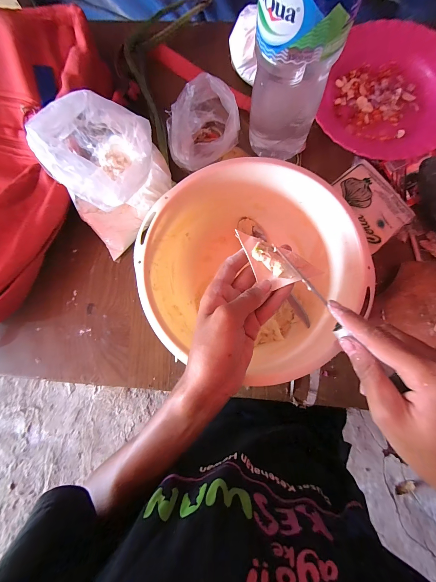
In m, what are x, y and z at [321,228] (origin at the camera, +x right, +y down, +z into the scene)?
(0.127, -0.077, 0.314)

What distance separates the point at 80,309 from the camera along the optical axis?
1.255ft

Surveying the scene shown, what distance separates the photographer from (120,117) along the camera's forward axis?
28.2 centimetres

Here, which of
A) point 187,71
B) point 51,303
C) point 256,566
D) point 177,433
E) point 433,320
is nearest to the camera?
point 256,566

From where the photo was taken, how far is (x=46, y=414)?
1106mm

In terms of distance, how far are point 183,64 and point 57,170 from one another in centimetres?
32.3

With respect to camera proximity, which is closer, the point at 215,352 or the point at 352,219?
the point at 215,352

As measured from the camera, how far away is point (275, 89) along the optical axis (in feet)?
0.922

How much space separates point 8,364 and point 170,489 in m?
0.310

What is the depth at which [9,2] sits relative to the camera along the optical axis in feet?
1.893

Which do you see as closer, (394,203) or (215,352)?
(215,352)

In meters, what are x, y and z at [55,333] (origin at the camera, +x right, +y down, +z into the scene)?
(-0.241, 0.064, 0.380)

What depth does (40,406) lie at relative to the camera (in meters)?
1.111

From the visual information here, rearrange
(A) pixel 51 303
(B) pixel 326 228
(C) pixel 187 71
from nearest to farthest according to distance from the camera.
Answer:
(B) pixel 326 228, (A) pixel 51 303, (C) pixel 187 71

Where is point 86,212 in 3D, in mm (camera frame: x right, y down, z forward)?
(-176, -106, 343)

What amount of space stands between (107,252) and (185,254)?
0.127 m

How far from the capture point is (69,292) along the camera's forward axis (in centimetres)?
38.7

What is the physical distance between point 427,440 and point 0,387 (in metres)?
1.485

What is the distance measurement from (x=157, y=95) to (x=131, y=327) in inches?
15.49

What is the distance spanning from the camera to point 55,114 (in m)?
0.281

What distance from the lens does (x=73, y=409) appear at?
3.611ft

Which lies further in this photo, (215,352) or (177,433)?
(177,433)

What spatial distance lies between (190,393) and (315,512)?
0.153m
